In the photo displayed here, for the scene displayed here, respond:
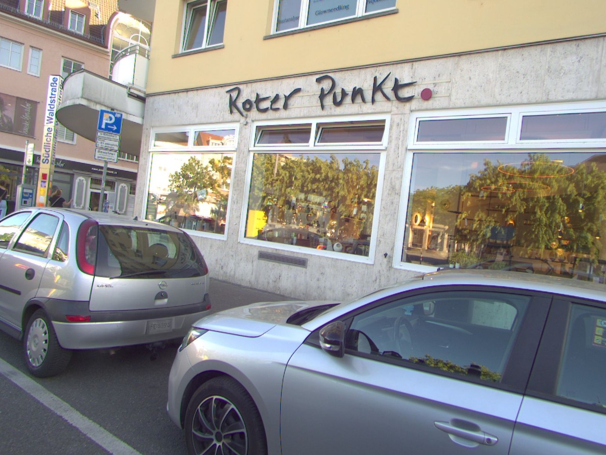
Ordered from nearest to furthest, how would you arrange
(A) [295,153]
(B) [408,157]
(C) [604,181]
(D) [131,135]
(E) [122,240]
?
(E) [122,240]
(B) [408,157]
(A) [295,153]
(C) [604,181]
(D) [131,135]

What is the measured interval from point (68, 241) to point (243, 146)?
537cm

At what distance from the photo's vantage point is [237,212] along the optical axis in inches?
332

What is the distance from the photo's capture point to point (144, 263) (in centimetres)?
367

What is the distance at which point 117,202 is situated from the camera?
26.3 metres

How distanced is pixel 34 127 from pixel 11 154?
6.45ft

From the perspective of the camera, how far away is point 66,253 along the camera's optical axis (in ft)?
11.1

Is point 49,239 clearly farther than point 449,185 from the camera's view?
No

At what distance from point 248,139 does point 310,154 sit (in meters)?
1.71

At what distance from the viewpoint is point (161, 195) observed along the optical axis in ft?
34.5

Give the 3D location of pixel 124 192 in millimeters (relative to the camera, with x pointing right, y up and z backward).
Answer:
(-12168, 2286, -26514)

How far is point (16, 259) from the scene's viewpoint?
3716 mm

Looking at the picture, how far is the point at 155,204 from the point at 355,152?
6338mm

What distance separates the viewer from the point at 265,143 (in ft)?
28.5

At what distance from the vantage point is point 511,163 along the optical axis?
6339mm

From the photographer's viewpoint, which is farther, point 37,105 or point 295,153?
point 37,105

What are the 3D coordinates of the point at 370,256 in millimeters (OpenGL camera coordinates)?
(1217, -497, -6606)

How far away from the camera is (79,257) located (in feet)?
10.8

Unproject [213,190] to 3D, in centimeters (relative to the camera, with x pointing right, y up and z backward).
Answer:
(-366, 145, -1575)

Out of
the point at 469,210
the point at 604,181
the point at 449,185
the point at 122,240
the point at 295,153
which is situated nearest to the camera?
the point at 122,240

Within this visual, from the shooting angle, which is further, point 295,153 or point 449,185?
point 449,185

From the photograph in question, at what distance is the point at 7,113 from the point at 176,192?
18.5m

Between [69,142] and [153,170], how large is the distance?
1821 cm
